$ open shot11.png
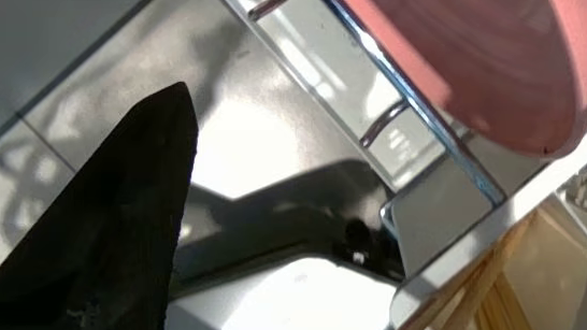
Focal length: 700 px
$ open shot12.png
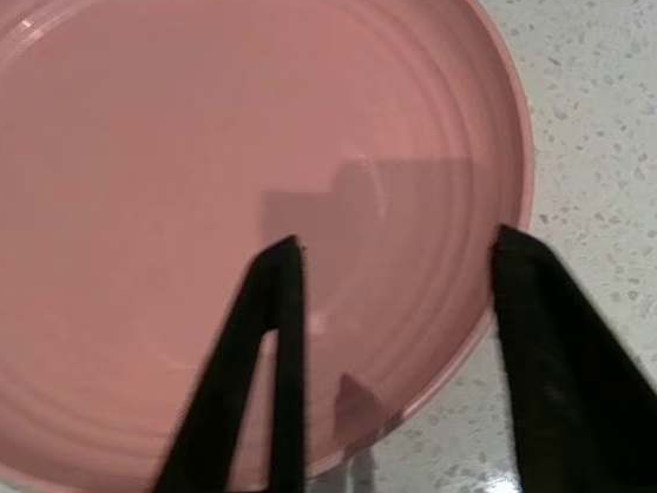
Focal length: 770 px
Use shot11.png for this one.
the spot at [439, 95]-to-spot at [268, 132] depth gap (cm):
60.5
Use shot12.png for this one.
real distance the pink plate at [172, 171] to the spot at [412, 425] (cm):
10.6
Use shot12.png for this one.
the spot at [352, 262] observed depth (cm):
22.7
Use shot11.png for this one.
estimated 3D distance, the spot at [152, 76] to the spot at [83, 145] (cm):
12.2
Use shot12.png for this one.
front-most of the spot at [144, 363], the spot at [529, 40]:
spot at [144, 363]
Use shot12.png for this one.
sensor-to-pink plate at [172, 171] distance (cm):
24.0
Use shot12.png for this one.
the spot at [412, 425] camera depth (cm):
21.4
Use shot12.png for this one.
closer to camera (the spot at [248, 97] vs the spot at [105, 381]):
spot at [105, 381]
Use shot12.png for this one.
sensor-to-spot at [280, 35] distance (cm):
25.6
